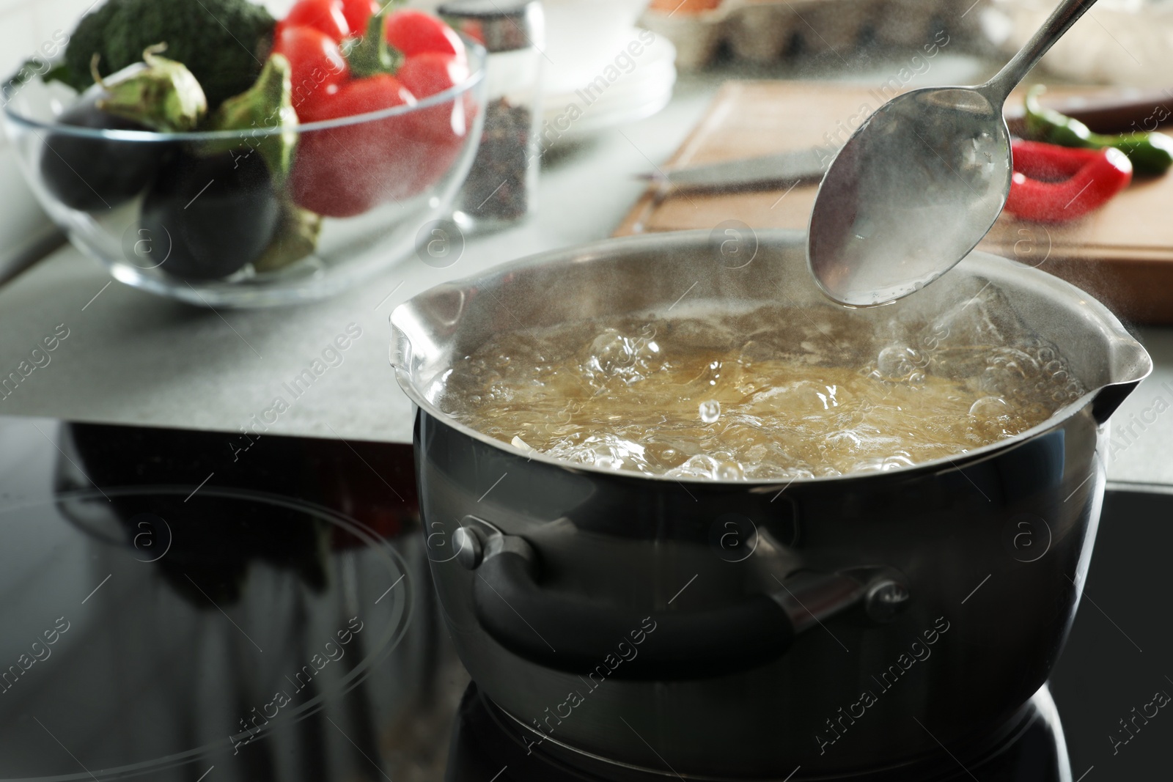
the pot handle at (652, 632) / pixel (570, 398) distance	12 cm
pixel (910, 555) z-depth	39 cm
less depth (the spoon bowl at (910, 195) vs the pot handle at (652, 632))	the pot handle
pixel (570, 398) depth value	49 cm
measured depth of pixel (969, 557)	40 cm
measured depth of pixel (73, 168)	66 cm
